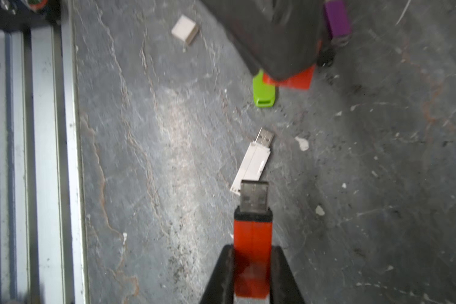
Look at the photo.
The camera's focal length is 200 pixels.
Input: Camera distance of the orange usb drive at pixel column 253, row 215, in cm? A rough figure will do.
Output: About 9 cm.
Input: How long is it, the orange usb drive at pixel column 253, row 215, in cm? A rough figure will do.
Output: About 5 cm.
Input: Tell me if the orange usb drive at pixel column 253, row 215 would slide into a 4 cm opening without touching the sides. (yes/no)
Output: Yes.
